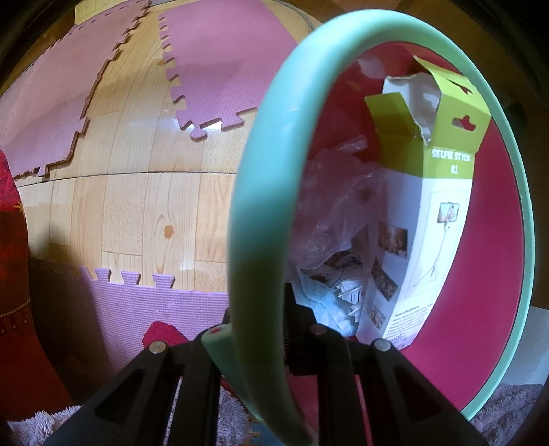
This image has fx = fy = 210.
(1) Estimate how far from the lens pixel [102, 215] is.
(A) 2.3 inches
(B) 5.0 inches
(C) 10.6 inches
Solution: (C)
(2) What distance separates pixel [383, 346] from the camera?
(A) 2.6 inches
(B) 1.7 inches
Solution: (A)
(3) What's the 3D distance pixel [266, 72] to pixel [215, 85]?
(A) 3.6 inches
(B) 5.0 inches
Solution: (A)
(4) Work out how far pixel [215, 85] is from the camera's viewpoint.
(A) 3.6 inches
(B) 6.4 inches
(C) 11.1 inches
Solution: (C)
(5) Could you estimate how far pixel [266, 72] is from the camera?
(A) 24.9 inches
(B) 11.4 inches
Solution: (B)
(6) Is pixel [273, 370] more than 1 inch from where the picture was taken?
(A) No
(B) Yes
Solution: (B)
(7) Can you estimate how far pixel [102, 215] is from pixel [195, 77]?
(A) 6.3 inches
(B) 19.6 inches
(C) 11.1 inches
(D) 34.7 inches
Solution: (C)
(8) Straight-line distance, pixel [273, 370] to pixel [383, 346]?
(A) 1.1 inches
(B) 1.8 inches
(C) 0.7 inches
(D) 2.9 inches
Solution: (B)
